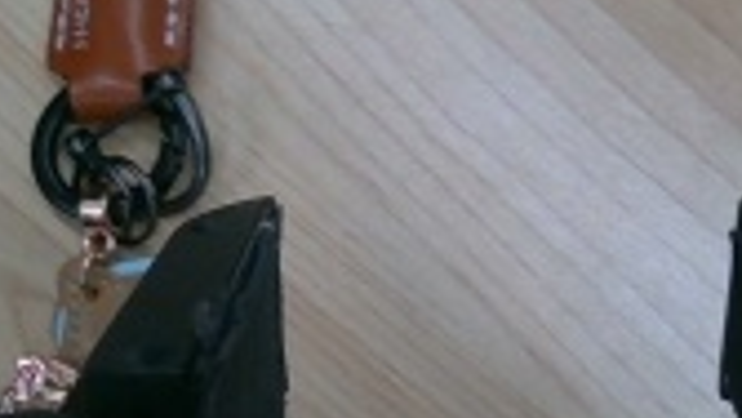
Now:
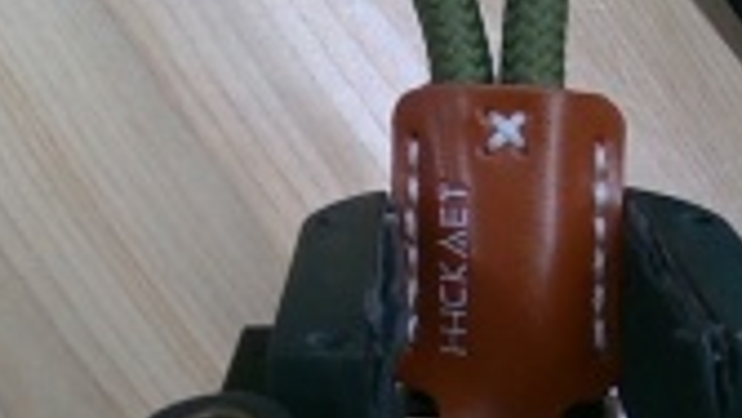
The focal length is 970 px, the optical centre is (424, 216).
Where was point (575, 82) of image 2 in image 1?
out of view
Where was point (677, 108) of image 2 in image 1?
out of view
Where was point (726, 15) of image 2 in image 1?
out of view
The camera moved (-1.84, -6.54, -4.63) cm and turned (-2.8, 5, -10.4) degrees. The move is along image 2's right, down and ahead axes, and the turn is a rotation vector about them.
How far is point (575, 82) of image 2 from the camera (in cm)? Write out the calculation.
In image 1: out of view, so can't triangulate
Depth ≈ 23.2 cm
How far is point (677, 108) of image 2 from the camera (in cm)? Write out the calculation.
In image 1: out of view, so can't triangulate
Depth ≈ 23.4 cm
